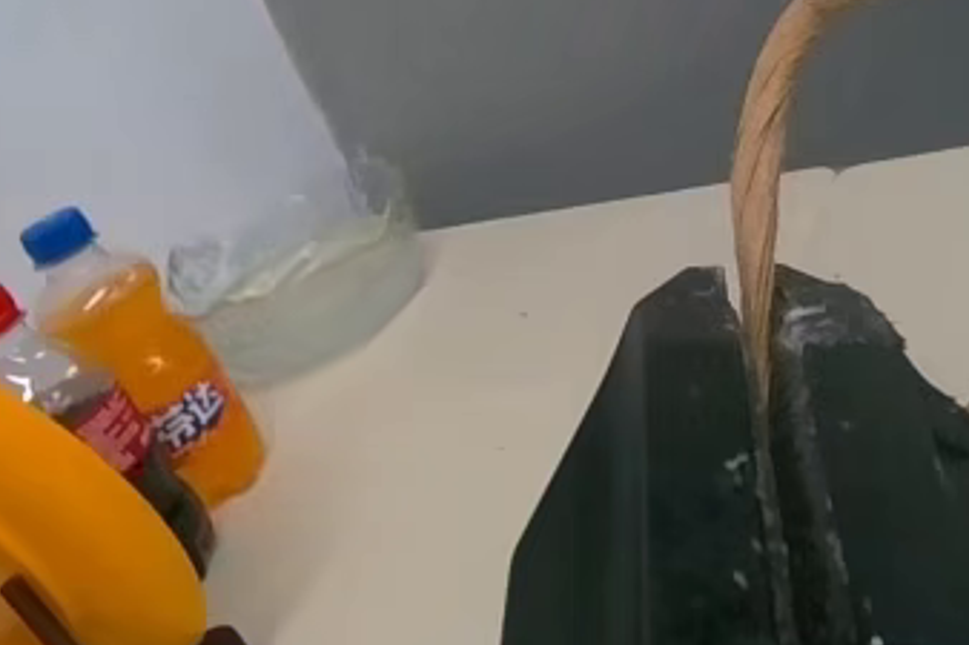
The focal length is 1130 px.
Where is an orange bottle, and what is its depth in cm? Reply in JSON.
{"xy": [104, 296], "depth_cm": 49.2}
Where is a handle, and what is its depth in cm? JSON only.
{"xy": [752, 225], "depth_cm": 9.2}
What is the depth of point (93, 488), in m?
0.333
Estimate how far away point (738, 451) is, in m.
0.068
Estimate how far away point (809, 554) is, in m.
0.064
